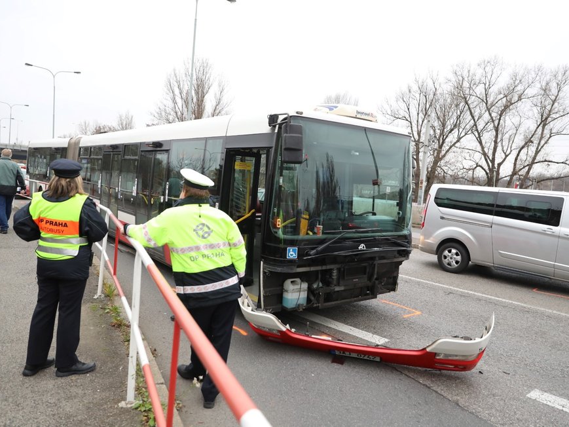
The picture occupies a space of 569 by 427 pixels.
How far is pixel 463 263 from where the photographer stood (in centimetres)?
912

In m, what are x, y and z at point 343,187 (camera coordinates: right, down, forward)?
(0.72, -0.32, 5.14)

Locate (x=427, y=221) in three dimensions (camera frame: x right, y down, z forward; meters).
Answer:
(3.36, 0.18, 9.79)

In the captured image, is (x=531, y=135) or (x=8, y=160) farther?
(x=531, y=135)

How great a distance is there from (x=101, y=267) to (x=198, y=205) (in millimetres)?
2819

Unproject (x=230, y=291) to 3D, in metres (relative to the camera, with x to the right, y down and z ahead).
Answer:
(-0.43, 0.61, 3.31)

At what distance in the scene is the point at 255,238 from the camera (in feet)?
18.6

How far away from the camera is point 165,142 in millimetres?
8061

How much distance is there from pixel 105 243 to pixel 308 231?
8.43 ft

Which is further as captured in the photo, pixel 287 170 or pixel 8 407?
pixel 287 170

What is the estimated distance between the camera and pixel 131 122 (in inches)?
2139

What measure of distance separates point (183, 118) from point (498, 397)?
32.3 m

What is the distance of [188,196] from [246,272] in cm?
260

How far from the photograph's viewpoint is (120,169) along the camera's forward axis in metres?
10.0

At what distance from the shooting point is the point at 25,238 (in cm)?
340

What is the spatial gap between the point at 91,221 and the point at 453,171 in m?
37.8

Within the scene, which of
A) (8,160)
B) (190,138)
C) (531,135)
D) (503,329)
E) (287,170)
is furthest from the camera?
(531,135)

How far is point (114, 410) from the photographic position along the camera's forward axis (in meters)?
2.96

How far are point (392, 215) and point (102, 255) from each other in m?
3.88

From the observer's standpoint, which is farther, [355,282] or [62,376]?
[355,282]

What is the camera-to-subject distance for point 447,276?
885cm

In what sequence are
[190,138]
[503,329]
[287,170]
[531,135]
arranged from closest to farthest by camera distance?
1. [287,170]
2. [503,329]
3. [190,138]
4. [531,135]

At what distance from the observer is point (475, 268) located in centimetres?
1014
